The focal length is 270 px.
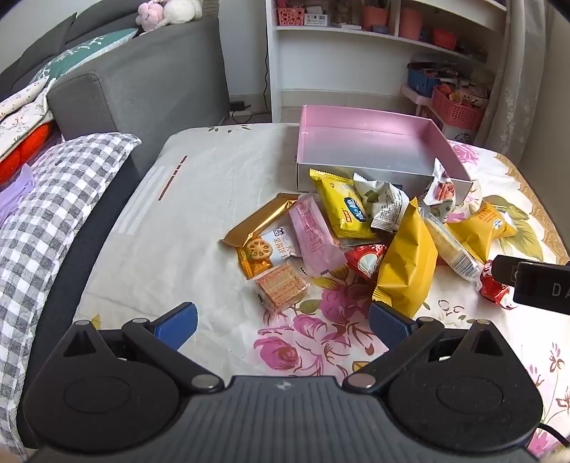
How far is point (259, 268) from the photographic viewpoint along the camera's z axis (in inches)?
10.92

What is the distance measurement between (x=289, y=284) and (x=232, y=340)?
0.249ft

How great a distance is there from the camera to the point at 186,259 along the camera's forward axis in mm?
295

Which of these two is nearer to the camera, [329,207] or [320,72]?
[329,207]

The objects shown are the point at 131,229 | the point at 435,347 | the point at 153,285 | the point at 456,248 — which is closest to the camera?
the point at 435,347

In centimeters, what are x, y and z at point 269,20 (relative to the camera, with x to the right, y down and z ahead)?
(-4.0, -68.8, 61.0)

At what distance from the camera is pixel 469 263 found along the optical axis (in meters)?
0.227

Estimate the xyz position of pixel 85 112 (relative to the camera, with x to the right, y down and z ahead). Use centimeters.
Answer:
(-40.3, -26.6, 37.9)

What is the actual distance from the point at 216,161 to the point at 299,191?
0.153m

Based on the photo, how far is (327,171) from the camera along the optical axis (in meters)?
0.319

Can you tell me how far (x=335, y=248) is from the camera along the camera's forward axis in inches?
9.98

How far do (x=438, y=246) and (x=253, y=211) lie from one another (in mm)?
228

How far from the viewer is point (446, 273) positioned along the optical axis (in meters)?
0.264

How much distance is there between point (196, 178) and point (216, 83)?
779mm

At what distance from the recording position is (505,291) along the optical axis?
212mm

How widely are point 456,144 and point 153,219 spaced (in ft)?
1.928

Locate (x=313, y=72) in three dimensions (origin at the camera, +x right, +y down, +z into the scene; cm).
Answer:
(15.0, -83.0, 109.7)

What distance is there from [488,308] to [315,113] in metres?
0.420

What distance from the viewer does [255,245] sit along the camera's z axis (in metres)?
0.292

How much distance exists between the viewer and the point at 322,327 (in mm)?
240

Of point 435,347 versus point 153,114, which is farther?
point 153,114

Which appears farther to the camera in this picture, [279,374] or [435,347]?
[279,374]

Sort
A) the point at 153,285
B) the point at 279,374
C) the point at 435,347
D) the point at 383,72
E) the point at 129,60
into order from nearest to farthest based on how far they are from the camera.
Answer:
the point at 435,347 < the point at 279,374 < the point at 153,285 < the point at 129,60 < the point at 383,72
